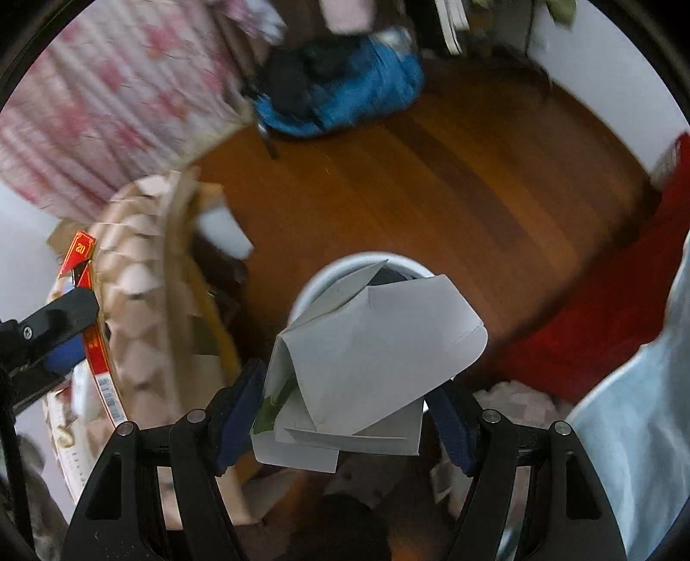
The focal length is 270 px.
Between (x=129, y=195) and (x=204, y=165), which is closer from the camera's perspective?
(x=129, y=195)

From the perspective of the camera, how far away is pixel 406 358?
104 mm

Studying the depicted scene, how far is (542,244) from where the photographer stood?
601 mm

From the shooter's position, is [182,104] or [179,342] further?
[182,104]

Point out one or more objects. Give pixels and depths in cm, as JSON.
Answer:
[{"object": "bin", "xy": [319, 281], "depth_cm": 39.8}, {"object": "folded grey-white paper carton", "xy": [367, 358], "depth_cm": 10.2}]

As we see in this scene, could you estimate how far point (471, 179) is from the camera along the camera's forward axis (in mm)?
696

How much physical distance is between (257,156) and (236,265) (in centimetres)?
47.7

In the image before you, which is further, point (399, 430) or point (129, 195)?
point (129, 195)

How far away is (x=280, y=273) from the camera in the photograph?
0.733 meters

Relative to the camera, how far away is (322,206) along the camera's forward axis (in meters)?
0.764

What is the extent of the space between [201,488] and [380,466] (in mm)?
558

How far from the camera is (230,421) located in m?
0.074

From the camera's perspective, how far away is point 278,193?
81.4cm

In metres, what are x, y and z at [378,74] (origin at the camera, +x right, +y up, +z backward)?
(0.114, 0.704, -0.633)

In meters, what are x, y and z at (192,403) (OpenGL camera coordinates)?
(-0.173, -0.126, -0.251)

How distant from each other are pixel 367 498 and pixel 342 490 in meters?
0.058

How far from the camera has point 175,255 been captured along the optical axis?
389mm

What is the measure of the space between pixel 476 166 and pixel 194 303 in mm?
851
